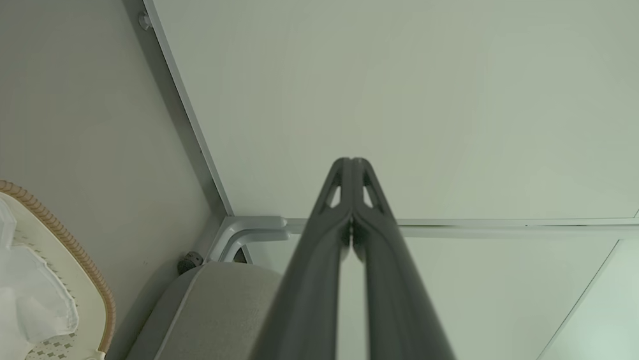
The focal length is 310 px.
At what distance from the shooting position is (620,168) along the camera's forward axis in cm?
66.6

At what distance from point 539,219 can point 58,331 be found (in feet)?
3.363

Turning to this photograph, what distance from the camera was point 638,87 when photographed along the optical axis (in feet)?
1.726

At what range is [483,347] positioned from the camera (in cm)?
130.3

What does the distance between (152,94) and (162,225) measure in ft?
0.999

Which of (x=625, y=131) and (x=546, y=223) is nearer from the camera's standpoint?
(x=625, y=131)

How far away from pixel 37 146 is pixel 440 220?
87.8 centimetres

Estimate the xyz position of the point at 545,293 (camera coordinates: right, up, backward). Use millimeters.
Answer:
(759, -385, -1014)

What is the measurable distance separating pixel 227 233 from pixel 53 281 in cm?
52.4

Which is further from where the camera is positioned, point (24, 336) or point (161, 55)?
point (161, 55)

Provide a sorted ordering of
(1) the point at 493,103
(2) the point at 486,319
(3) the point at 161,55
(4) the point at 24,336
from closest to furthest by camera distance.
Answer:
(4) the point at 24,336
(1) the point at 493,103
(3) the point at 161,55
(2) the point at 486,319

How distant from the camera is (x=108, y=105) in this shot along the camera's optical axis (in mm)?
604

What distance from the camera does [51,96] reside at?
497mm

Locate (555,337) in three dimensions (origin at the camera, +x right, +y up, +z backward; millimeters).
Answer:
(932, -625, -1193)

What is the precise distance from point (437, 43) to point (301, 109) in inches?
12.36

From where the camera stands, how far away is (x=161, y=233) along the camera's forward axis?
30.38 inches

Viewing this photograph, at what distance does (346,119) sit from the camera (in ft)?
2.283

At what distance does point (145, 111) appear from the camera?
697mm

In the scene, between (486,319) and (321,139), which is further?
(486,319)

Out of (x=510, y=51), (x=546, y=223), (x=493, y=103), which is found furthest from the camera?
(x=546, y=223)

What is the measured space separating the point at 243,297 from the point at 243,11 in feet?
1.864

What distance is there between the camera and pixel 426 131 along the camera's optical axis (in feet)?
2.253

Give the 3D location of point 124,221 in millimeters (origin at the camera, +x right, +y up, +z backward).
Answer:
(-391, -82, -661)
